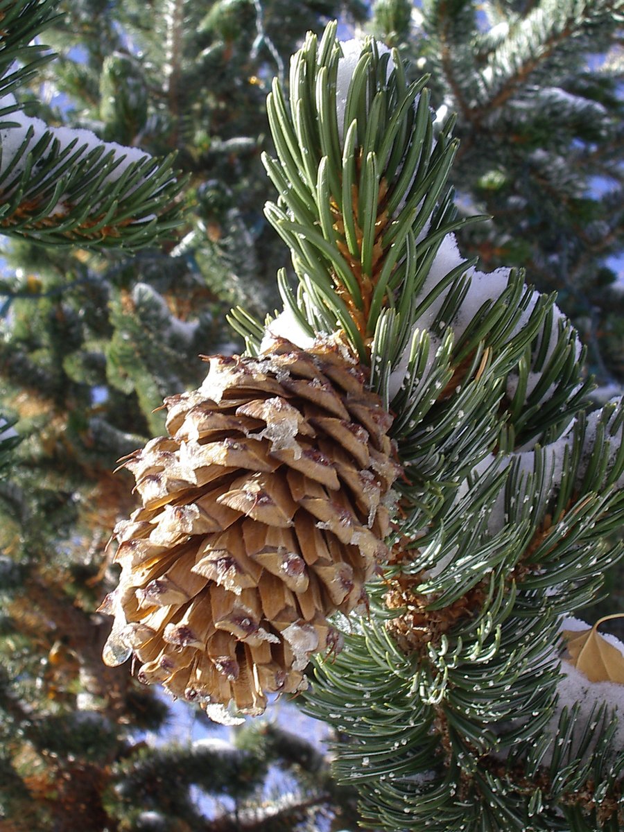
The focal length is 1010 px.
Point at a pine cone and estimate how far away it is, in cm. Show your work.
Position in the image: (251, 525)
Endpoints: (178, 695), (331, 342)
Size in the image = √((331 - 178)² + (695 - 342)²) = 385 px
Actual size ≈ 8.0 cm
Depth = focal length × actual size / size in the image = 1010 × 8.0 / 385 = 21.0 cm
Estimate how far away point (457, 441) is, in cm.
23.6
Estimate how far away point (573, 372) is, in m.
0.269
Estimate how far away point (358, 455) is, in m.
0.214
